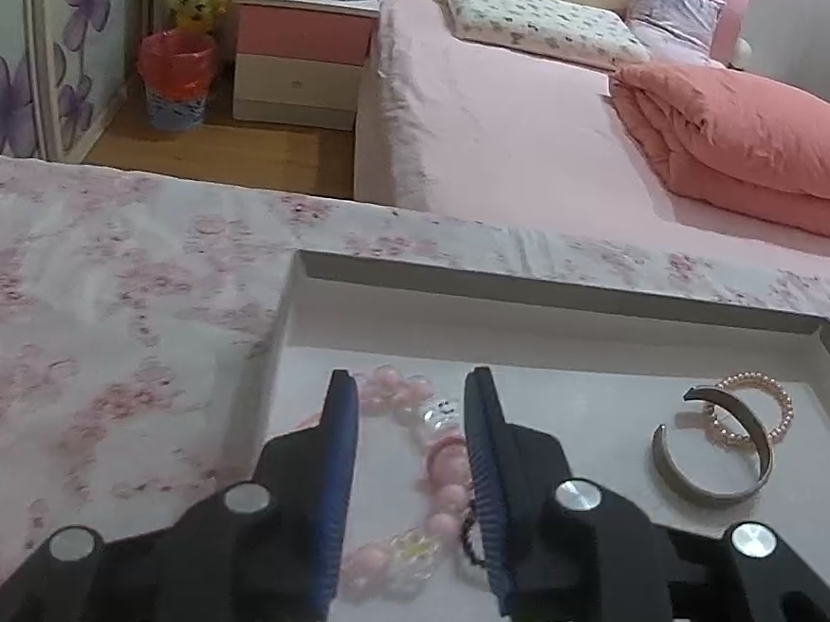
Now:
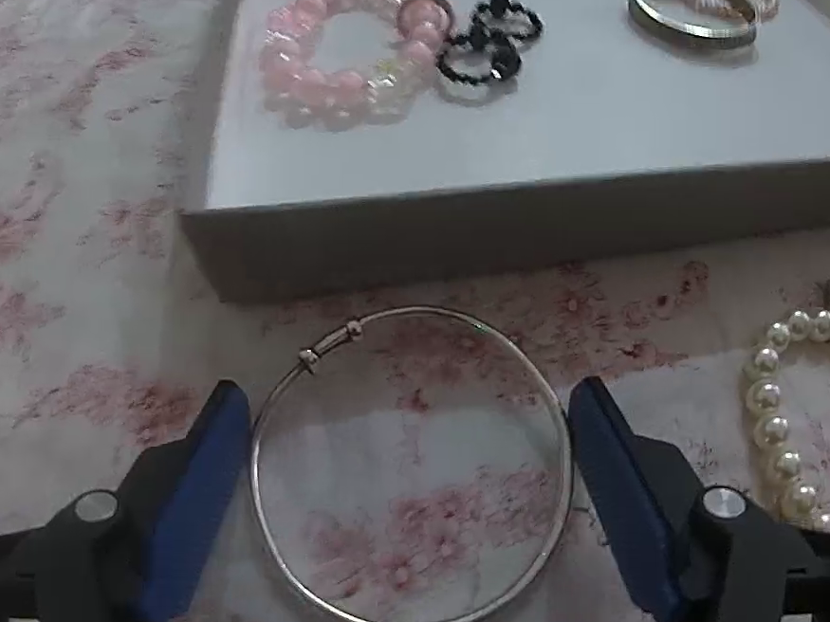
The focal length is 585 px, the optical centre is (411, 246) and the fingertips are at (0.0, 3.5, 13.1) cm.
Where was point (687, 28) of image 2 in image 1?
[704, 487]
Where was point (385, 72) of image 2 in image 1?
[409, 553]
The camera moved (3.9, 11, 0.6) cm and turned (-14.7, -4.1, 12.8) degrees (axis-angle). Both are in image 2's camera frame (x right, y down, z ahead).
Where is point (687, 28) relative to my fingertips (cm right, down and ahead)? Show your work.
Same point in image 1: (704, 487)
Lens distortion: too large to triangulate
Depth ~ 21.7 cm
Right of the camera ~ 11.8 cm
Down from the camera ~ -9.3 cm
From the fingertips = (right, down, depth) - fingertips = (11.8, -9.3, 21.7) - (0.0, 3.5, 13.1) = (11.8, -12.8, 8.6) cm
Between the fingers? no
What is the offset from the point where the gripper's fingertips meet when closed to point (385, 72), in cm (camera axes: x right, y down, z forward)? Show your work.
Same point in image 1: (409, 553)
Lens distortion: too large to triangulate
Depth ~ 19.4 cm
Right of the camera ~ -0.9 cm
Down from the camera ~ -6.0 cm
From the fingertips = (right, down, depth) - fingertips = (-0.9, -6.0, 19.4) - (0.0, 3.5, 13.1) = (-0.9, -9.5, 6.3) cm
Between the fingers? no
